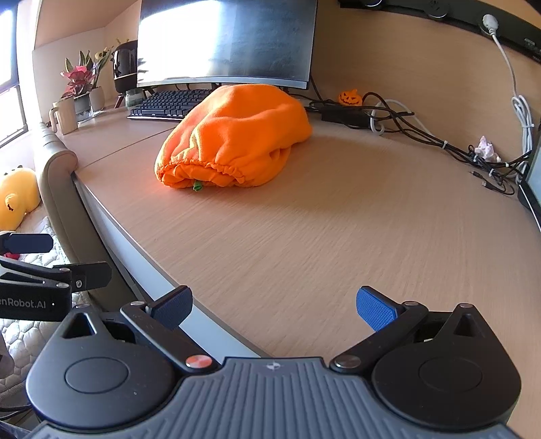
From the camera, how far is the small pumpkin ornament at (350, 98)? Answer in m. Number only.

0.500

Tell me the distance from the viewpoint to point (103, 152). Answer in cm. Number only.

42.3

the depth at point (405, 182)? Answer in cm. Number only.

31.4

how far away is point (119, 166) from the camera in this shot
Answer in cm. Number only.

35.7

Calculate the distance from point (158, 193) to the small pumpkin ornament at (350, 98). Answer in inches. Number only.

17.7

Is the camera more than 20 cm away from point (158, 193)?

Yes

